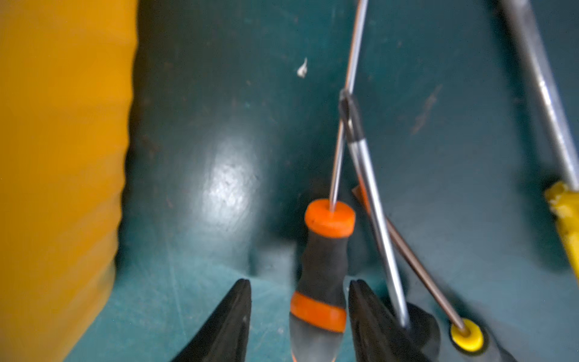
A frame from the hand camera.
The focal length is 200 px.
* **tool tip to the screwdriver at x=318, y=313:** 1.5 cm
